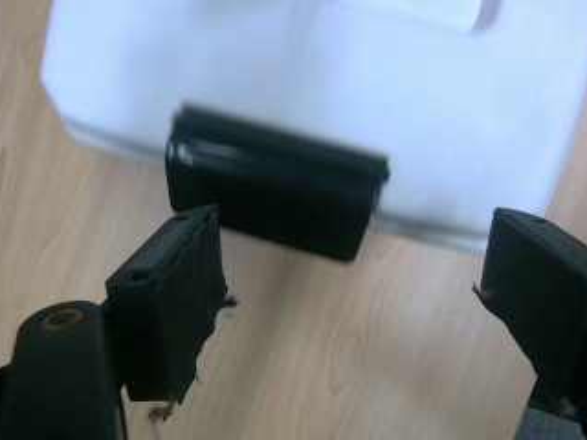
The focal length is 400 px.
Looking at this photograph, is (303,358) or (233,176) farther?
(303,358)

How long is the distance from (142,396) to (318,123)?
0.091m

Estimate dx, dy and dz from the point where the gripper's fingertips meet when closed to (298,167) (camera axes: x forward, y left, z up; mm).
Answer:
(12, 15, 24)

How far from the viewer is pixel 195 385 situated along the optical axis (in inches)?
11.24

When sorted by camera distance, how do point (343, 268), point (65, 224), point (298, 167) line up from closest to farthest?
point (298, 167) → point (343, 268) → point (65, 224)

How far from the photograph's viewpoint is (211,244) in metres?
0.096

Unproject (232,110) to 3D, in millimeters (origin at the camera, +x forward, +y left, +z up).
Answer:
(131, 20, 35)

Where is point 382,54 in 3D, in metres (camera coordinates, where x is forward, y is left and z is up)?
(0.125, -0.028, 0.053)

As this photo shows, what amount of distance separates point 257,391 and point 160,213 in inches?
5.59

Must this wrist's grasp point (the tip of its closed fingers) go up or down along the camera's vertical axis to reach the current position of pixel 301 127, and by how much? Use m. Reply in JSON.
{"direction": "up", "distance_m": 0.037}

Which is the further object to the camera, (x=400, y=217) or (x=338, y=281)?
(x=338, y=281)

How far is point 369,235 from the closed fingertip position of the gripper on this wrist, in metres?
0.158

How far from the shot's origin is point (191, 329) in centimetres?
8.3

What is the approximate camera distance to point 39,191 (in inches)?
11.69

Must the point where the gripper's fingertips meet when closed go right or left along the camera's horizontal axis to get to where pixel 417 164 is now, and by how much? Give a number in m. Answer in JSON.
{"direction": "right", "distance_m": 0.024}

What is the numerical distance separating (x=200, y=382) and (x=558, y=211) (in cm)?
27.0

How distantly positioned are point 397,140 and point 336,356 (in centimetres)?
18.7

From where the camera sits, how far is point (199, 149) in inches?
5.01

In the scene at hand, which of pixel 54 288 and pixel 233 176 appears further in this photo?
pixel 54 288

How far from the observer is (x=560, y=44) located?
0.128 metres

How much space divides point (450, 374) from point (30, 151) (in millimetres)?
335

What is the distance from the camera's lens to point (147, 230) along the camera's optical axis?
28.7cm

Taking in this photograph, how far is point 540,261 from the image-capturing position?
0.078 meters

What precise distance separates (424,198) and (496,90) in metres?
0.043

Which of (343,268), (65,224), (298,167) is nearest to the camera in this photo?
(298,167)

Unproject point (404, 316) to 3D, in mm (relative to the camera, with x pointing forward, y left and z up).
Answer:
(264, -75, -65)

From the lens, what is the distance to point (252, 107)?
0.130 meters
